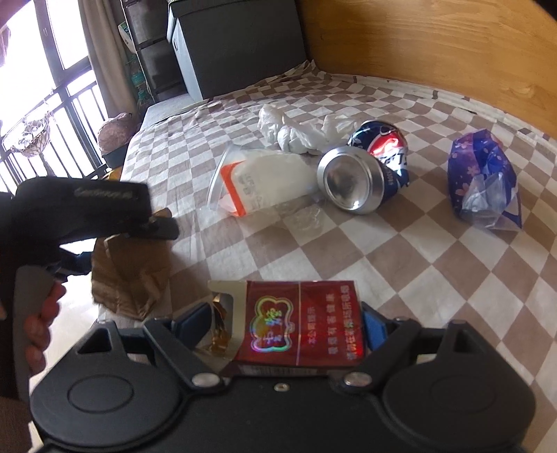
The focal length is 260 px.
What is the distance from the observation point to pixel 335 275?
18.6cm

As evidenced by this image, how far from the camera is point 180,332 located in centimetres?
9.6

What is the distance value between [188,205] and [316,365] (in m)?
0.246

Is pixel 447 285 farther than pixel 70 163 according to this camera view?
No

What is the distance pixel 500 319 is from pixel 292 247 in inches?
6.83

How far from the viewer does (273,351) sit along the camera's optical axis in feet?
0.351

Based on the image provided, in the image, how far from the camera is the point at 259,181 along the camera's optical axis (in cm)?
23.7

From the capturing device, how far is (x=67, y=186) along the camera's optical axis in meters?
0.097

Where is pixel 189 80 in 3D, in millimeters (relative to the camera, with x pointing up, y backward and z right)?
(589, -769, -349)

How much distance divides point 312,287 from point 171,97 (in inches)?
58.58

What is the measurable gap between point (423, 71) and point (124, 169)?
0.639 m

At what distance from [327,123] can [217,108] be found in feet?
1.480

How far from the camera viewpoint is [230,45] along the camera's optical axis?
56.4 centimetres

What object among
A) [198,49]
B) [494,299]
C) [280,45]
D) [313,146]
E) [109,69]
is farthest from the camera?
[109,69]

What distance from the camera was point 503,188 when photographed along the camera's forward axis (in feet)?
0.508

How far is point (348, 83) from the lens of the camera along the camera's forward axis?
1.780 ft

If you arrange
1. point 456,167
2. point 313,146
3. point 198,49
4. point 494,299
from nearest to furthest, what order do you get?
point 494,299 → point 456,167 → point 313,146 → point 198,49

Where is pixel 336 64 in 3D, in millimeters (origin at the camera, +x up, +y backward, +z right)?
(498, -599, 146)

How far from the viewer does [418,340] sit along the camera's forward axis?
0.258ft

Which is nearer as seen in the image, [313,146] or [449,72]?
[313,146]

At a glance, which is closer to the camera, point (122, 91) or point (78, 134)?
point (122, 91)

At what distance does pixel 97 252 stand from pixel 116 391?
180 millimetres

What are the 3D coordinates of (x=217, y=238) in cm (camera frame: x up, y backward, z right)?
(0.3, -23.8, -6.4)
